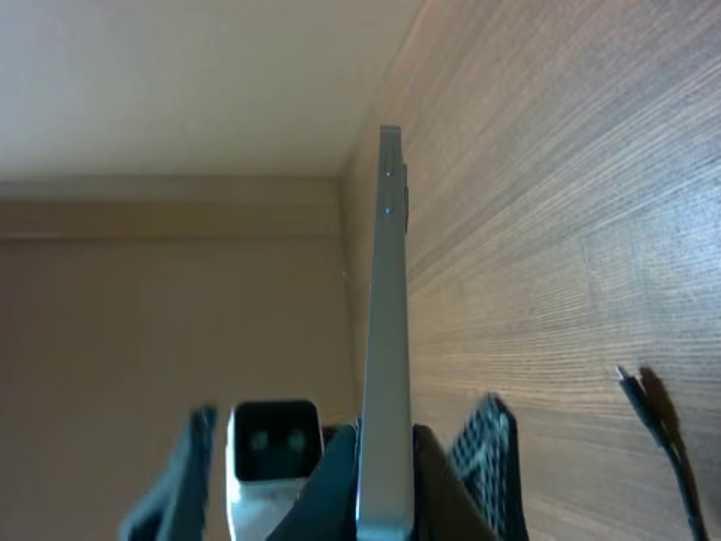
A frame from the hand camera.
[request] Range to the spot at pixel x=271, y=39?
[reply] 513 mm
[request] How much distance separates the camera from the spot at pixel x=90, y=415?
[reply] 783 mm
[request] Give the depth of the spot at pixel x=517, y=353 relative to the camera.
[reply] 346 mm
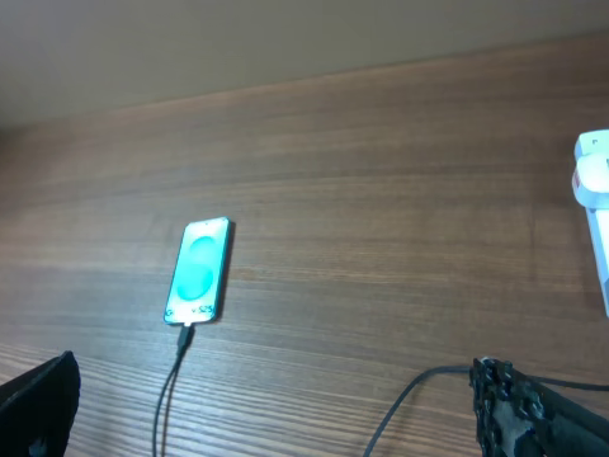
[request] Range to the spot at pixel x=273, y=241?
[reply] 511 mm
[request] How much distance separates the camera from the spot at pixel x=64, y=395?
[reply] 85 mm
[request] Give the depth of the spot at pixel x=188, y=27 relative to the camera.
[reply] 652 mm
